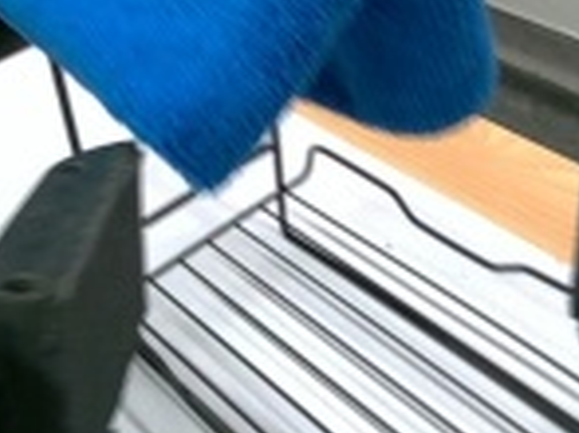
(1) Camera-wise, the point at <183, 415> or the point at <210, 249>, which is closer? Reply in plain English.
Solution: Looking at the point at <183, 415> and the point at <210, 249>, the camera sits closer to the point at <183, 415>.
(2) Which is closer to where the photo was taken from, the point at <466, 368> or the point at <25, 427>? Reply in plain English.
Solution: Depth-wise, of the point at <466, 368> and the point at <25, 427>, the nearer is the point at <25, 427>.
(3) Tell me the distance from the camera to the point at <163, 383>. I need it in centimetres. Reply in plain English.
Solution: The image puts the point at <163, 383> at a depth of 40.6 centimetres.
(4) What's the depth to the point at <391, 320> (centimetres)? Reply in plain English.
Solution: In this image, the depth of the point at <391, 320> is roughly 42.6 centimetres.
